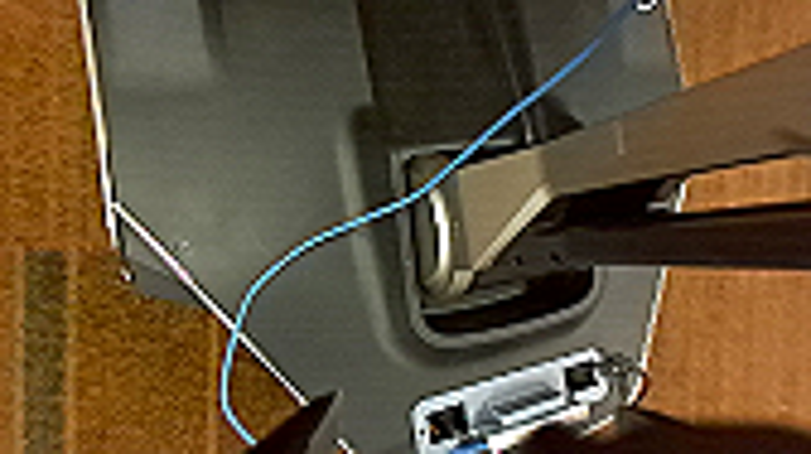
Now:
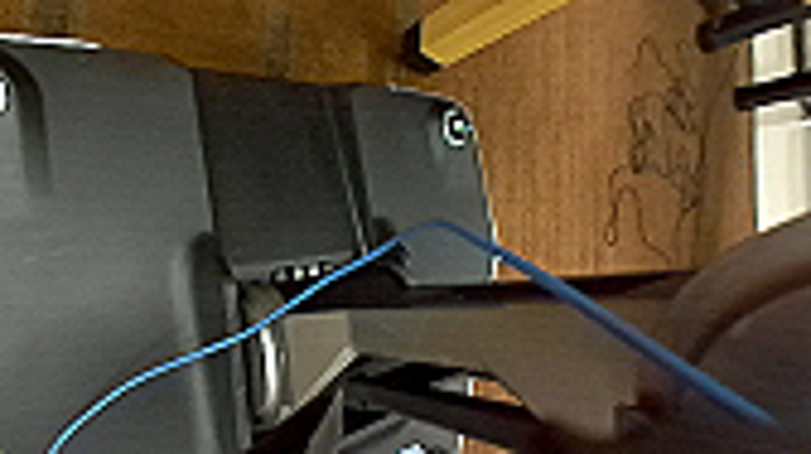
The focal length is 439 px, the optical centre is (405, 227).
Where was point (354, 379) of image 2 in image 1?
[543, 233]
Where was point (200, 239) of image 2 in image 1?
[360, 112]
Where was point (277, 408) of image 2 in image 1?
[451, 272]
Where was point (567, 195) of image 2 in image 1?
hidden
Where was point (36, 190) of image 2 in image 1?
[215, 60]
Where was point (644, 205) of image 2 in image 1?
out of view
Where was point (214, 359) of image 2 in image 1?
[380, 225]
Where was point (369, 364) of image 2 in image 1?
[559, 218]
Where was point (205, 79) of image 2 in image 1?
out of view
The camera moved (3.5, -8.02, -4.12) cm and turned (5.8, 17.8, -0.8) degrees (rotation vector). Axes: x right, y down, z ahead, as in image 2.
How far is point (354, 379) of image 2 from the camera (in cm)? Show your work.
In image 1: (543, 233)
Lens distortion: small
With the camera's turn undone = (543, 233) rotated by (-5.8, -17.8, 0.8) degrees = (402, 278)
Disparity in y = 278 - 379 = -101 px
Pixels from centre = 278 - 227 = 51 px
Depth = (focal length * move down - pixels from centre * move ahead) / disparity = (439 * (-8.02) - 51 * (-4.12)) / (-101) = (-3520.78 - (-210.12)) / (-101) = -3310.66 / (-101) = 32.8 cm
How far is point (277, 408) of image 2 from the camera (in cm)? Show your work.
In image 1: (451, 272)
Lens distortion: small
With the camera's turn undone = (451, 272) rotated by (-5.8, -17.8, 0.8) degrees = (312, 319)
Disparity in y = 319 - 408 = -89 px
Pixels from centre = 319 - 227 = 92 px
Depth = (focal length * move down - pixels from centre * move ahead) / disparity = (439 * (-8.02) - 92 * (-4.12)) / (-89) = (-3520.78 - (-379.04)) / (-89) = -3141.74 / (-89) = 35.3 cm
